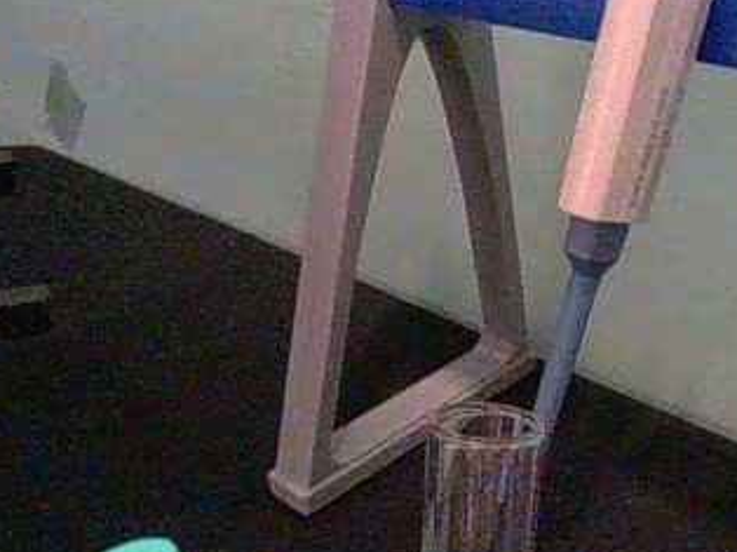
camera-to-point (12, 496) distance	0.41 m
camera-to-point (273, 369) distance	0.51 m
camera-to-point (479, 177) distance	0.42 m
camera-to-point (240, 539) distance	0.39 m
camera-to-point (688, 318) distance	0.44 m
